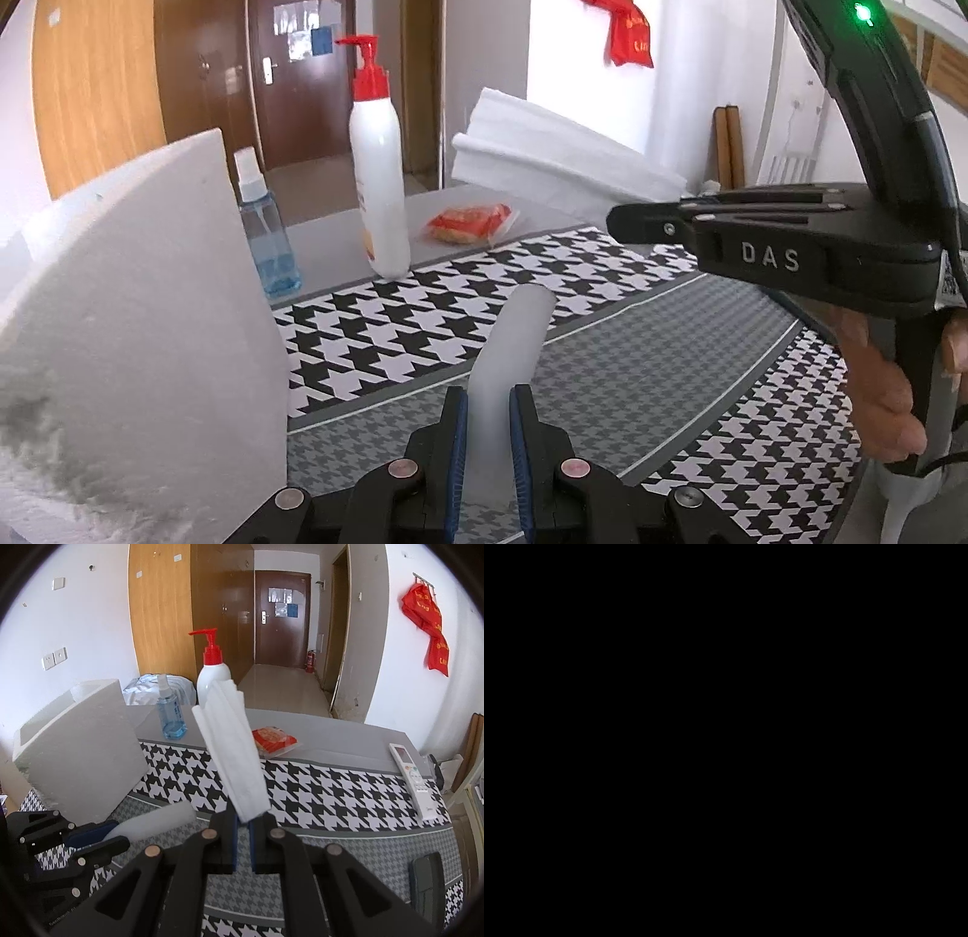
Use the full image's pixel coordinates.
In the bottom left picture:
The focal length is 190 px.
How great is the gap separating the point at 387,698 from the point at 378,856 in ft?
4.008

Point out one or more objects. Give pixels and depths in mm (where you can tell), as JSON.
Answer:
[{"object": "red-capped white pump bottle", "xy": [212, 674], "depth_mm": 278}, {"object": "white foam box", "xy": [82, 752]}, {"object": "blue spray bottle", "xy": [171, 710], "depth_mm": 355}, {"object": "folded white foam sheet", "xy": [233, 750], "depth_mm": 110}]

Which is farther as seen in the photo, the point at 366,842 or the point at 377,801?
the point at 377,801

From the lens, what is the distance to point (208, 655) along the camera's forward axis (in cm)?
26.8

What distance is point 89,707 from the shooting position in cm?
17.6

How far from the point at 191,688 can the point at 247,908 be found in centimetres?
140.1

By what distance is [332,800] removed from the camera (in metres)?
0.256

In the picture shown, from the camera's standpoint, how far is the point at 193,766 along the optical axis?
0.319m

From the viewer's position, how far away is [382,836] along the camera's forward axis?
0.196m

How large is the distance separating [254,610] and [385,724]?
10.012 ft

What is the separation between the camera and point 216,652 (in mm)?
272

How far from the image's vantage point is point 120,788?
259 millimetres

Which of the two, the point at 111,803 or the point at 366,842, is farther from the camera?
the point at 111,803

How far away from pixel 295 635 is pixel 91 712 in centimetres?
366.9

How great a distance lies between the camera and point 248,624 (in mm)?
2561

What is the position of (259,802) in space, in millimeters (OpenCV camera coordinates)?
(9, 29, 100)

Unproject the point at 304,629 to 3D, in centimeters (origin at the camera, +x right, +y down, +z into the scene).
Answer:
(116.5, -226.8, 279.2)
